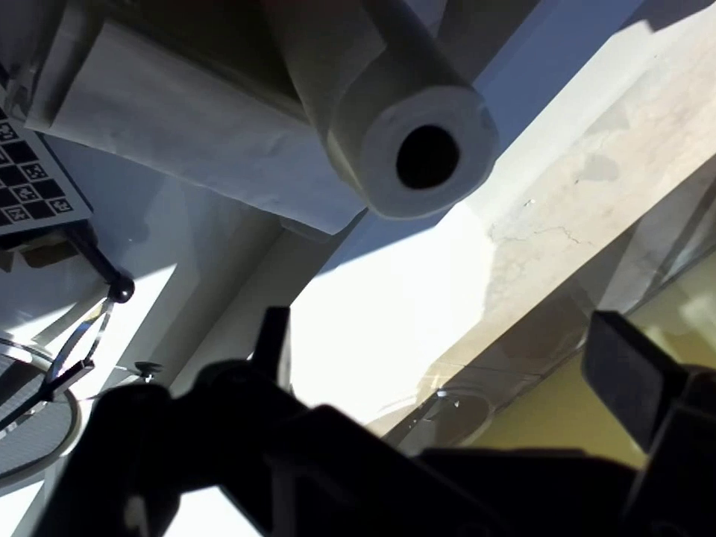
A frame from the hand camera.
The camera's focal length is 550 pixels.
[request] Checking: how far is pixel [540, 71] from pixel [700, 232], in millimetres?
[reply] 3061 millimetres
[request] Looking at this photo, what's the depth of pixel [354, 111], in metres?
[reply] 0.292 metres
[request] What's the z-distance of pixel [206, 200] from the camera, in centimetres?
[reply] 63.0 centimetres
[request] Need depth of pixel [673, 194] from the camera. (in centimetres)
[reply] 262.1 centimetres
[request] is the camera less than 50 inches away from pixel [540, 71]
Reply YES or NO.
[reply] YES
